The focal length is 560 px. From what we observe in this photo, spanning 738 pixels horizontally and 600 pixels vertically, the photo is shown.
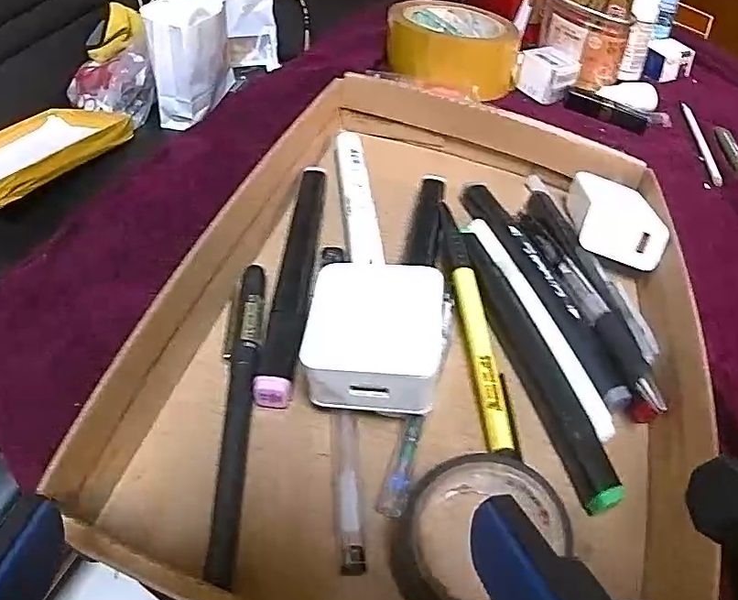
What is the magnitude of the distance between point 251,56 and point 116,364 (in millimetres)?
1077

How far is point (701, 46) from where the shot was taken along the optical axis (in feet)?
2.21

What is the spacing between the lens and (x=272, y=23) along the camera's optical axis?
3.556 feet

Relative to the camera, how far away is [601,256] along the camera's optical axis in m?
0.30

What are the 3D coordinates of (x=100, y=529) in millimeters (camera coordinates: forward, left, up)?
(161, 88, -77)

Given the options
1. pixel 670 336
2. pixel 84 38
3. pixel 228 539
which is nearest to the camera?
pixel 228 539

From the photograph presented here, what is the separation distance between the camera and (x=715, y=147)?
1.456 feet

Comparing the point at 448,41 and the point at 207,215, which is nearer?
the point at 207,215

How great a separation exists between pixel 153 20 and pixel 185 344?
82.3 cm

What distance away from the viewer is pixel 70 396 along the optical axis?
20.3 cm

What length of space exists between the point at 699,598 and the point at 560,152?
0.26 m

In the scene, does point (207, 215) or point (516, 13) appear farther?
point (516, 13)

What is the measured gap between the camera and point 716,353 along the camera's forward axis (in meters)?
0.27

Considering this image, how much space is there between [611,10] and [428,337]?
386 mm

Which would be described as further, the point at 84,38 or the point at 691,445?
the point at 84,38

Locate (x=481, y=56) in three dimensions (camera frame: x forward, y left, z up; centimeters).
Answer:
(39.6, -9.1, 18.4)

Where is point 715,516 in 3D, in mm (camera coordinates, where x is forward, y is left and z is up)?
(104, -81, -46)

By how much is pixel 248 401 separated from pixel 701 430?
0.17 metres

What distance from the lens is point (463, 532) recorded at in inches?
6.75

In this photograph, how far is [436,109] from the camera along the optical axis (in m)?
0.34

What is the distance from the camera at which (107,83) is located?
2.990 feet

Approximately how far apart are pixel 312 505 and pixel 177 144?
24.8 cm

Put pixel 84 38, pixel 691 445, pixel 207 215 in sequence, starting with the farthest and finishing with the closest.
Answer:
pixel 84 38, pixel 207 215, pixel 691 445
